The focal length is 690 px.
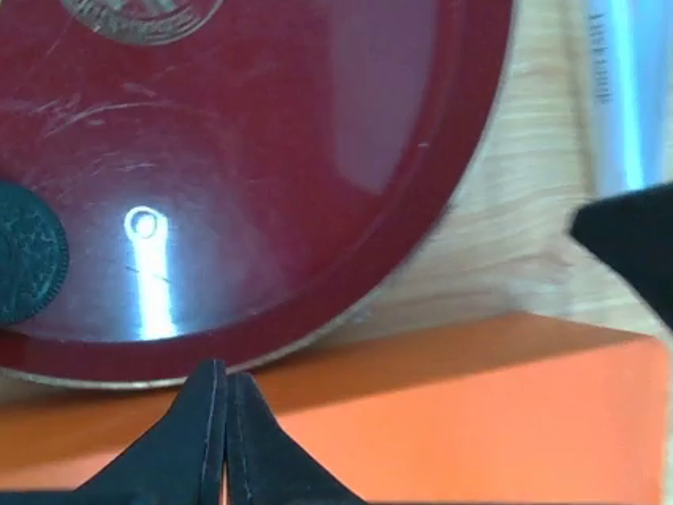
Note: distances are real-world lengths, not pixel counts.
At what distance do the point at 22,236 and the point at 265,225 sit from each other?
0.093 meters

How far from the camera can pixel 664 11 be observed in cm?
34.1

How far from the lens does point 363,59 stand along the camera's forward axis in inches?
11.21

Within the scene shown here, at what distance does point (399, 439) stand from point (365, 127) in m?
0.129

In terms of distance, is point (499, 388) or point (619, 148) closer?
point (499, 388)

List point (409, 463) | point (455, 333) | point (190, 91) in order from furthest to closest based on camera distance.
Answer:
1. point (455, 333)
2. point (190, 91)
3. point (409, 463)

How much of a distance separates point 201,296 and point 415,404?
0.287 feet

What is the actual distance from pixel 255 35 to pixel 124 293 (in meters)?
0.107

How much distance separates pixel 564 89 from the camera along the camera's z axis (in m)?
0.349

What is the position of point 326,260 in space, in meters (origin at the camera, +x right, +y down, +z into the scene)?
(-0.005, 0.003, 0.282)

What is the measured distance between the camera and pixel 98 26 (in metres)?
0.226

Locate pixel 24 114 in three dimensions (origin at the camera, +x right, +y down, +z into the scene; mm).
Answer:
(-102, -46, 215)

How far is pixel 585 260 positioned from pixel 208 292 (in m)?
0.205

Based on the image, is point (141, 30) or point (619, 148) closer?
point (141, 30)

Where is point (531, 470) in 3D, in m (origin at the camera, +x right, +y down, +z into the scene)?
(0.069, 0.079, 0.255)

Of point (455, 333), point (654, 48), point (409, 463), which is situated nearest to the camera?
point (409, 463)

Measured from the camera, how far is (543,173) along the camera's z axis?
34.6 cm

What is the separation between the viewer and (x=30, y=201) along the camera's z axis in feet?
0.679

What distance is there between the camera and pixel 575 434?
0.265 metres

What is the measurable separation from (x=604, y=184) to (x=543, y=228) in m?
0.037

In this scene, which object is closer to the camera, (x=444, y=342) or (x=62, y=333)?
(x=62, y=333)

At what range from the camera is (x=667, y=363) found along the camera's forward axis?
11.16 inches

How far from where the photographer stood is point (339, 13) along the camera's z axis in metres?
0.277
